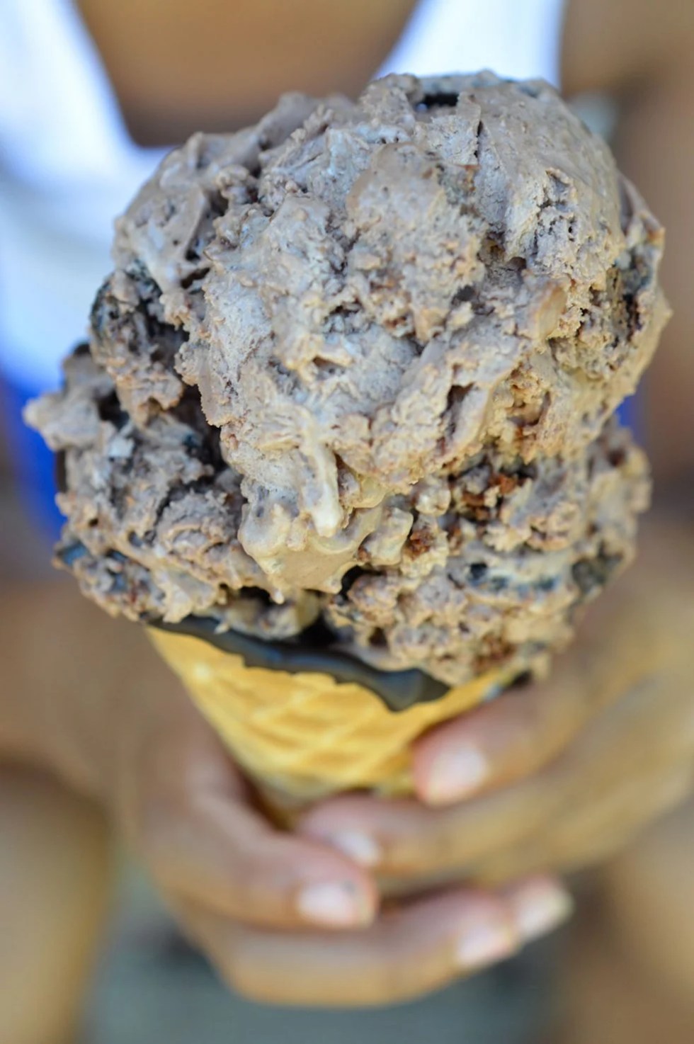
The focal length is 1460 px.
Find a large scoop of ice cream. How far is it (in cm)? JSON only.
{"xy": [368, 376], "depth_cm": 21.3}
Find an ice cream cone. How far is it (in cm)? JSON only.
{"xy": [309, 724], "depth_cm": 27.6}
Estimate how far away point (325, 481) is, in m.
0.21
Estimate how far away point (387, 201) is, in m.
0.21
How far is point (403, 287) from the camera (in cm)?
21.1
